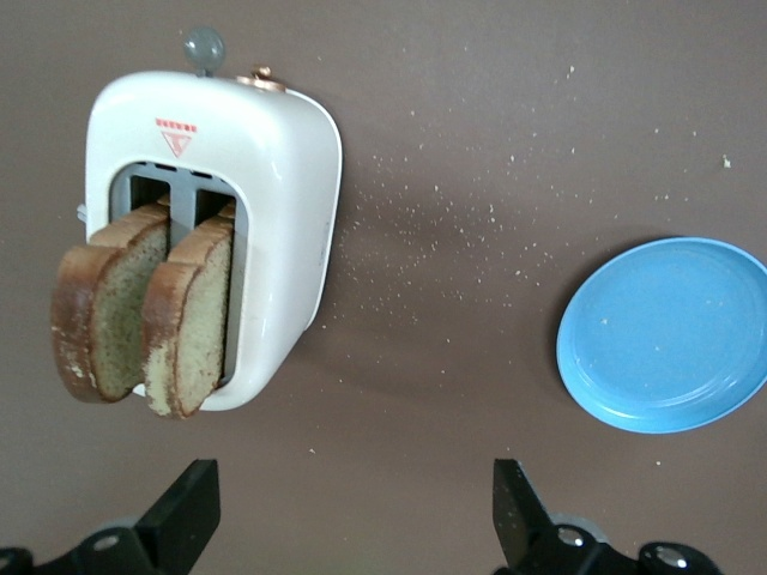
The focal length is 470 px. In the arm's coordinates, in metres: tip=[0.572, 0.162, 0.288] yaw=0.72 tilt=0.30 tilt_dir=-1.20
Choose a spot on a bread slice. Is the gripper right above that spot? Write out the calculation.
Bread slice: pixel (104, 274)
Where the gripper would land: (408, 244)
Gap right in the image ≈ -0.142 m
Gap up in the image ≈ 0.042 m (measured parallel to the ground, though from here the point appears below the landing spot)
Image right, in the arm's axes = (cos(yaw), sin(yaw)) = (cos(0.72), sin(0.72)) = (0.752, 0.659)
Image up, in the arm's axes = (-sin(yaw), cos(yaw)) = (-0.659, 0.752)
Move = gap right × image right + gap up × image up = -0.142 × (0.752, 0.659) + 0.042 × (-0.659, 0.752) = (-0.134, -0.062) m
Goal = tip + move = (0.572, 0.162) + (-0.134, -0.062) = (0.438, 0.100) m
Distance to move = √((-0.134)² + (-0.062)²) = 0.148 m
Lined up (within 0.02 m)? 0.148 ≥ 0.02, so no
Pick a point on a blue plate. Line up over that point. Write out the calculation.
Blue plate: pixel (662, 342)
Where the gripper would land: (408, 244)
Gap right in the image ≈ 0.243 m
Gap up in the image ≈ -0.092 m
Image right, in the arm's axes = (cos(yaw), sin(yaw)) = (cos(0.72), sin(0.72)) = (0.752, 0.659)
Image up, in the arm's axes = (-sin(yaw), cos(yaw)) = (-0.659, 0.752)
Move = gap right × image right + gap up × image up = 0.243 × (0.752, 0.659) + (-0.092) × (-0.659, 0.752) = (0.243, 0.091) m
Goal = tip + move = (0.572, 0.162) + (0.243, 0.091) = (0.815, 0.253) m
Distance to move = √(0.243² + 0.091²) = 0.259 m
Lined up before moving (within 0.02 m)? 0.259 ≥ 0.02, so no
